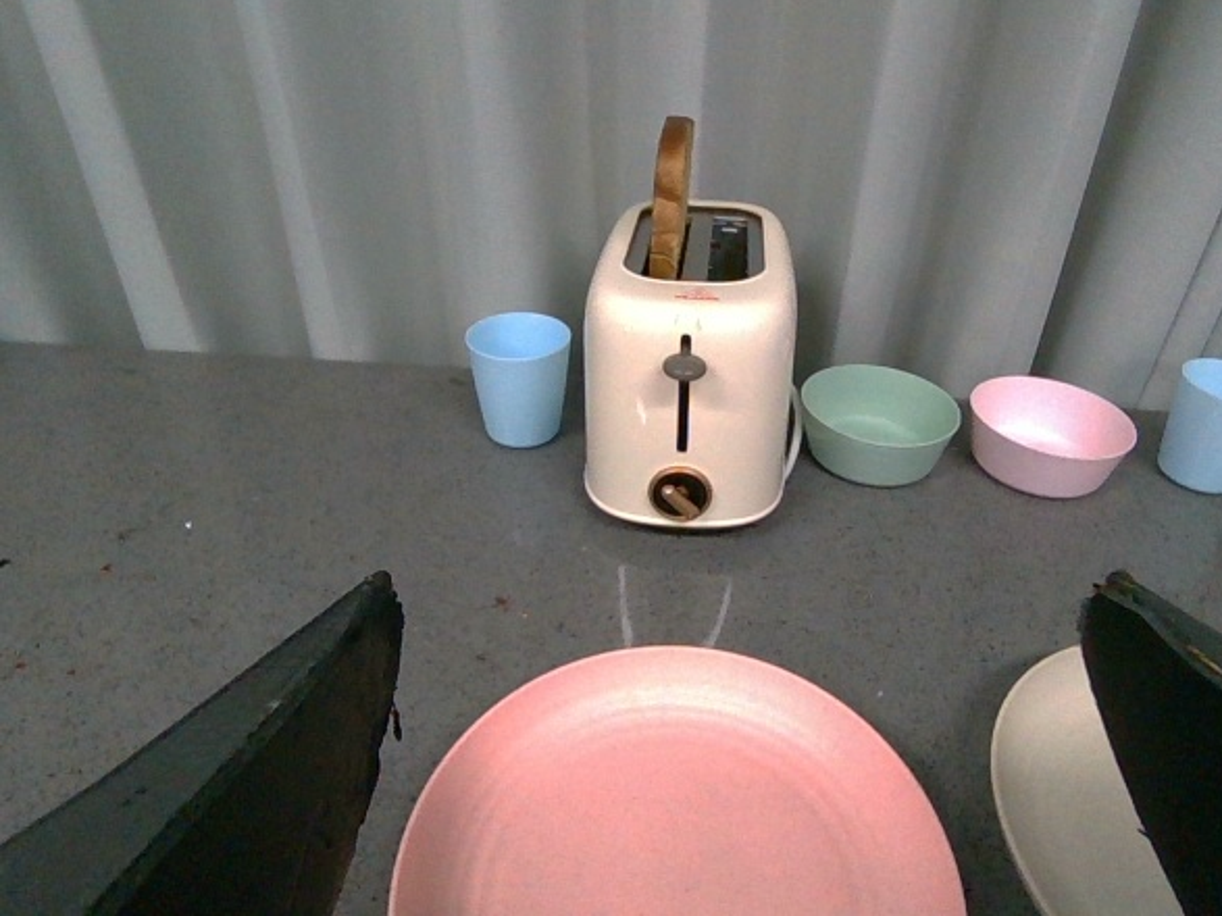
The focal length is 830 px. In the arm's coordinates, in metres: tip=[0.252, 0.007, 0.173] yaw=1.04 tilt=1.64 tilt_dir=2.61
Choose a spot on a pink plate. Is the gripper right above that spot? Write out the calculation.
Pink plate: at (677, 794)
Going straight down, the gripper lands: below the image
Offset right in the image ≈ 0.007 m
Offset up in the image ≈ 0.200 m
Image right, in the arm's axes = (cos(yaw), sin(yaw)) = (cos(1.04), sin(1.04)) = (0.506, 0.862)
Image up, in the arm's axes = (-sin(yaw), cos(yaw)) = (-0.862, 0.506)
Move = offset right × image right + offset up × image up = 0.007 × (0.506, 0.862) + 0.200 × (-0.862, 0.506) = (-0.169, 0.107) m
Target = tip + move = (0.252, 0.007) + (-0.169, 0.107) = (0.083, 0.114) m
Length of the move = √((-0.169)² + 0.107²) = 0.200 m
Lined up (within 0.02 m)? 0.200 ≥ 0.02, so no
